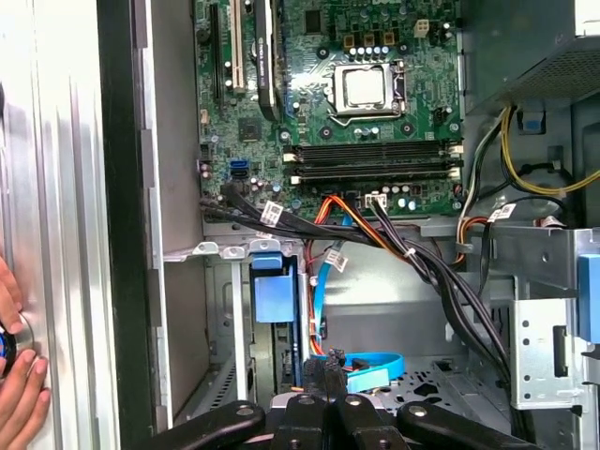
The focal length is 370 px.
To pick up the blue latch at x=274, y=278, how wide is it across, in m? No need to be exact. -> 0.02 m
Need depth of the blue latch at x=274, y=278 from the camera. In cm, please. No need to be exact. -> 21 cm
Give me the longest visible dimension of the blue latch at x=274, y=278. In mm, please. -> 40 mm
